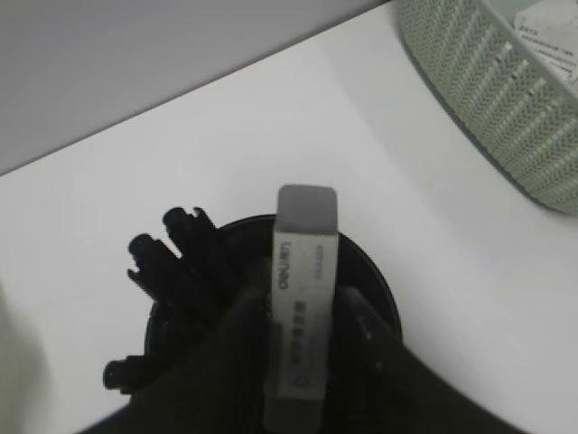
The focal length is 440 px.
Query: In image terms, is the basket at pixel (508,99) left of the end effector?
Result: Nope.
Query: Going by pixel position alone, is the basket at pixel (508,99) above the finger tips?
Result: Yep.
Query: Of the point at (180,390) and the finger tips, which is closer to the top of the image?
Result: The finger tips.
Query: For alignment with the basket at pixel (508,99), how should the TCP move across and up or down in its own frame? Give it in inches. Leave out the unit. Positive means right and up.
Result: [4.2, 1.7]
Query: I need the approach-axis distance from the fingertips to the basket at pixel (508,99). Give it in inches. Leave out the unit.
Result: 5.0
